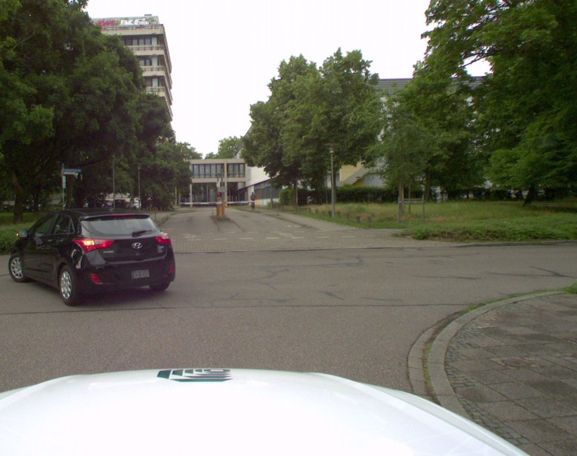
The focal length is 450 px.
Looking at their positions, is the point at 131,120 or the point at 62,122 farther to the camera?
the point at 131,120

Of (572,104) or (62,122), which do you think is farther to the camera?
(572,104)

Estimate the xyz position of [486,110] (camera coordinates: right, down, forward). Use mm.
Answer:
(7238, -4508, 18966)

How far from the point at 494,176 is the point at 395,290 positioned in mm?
24602

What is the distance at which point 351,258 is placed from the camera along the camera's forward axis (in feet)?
39.9

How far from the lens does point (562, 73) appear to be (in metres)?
17.6

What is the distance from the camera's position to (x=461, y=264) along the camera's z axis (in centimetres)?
1126

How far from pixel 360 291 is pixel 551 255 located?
729cm

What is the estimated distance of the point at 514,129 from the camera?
29401mm

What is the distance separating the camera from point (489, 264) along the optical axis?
11.3 meters

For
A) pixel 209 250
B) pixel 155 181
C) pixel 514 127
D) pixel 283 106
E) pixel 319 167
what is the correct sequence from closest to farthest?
1. pixel 209 250
2. pixel 514 127
3. pixel 319 167
4. pixel 283 106
5. pixel 155 181

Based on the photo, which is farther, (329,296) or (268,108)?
(268,108)

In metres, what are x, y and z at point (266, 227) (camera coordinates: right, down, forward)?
(-1.25, -0.05, 22.48)

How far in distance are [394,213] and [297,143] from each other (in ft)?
35.7

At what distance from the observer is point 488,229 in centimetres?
1711

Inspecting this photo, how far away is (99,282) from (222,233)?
531 inches

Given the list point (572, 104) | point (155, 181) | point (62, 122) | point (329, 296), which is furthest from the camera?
point (155, 181)

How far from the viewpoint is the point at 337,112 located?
33895 mm

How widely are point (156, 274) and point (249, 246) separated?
343 inches

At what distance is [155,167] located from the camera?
1765 inches

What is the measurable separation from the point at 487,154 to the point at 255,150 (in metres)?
18.2

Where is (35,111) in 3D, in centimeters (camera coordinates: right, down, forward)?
(-977, -444, 1538)

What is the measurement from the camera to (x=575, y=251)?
1419 centimetres
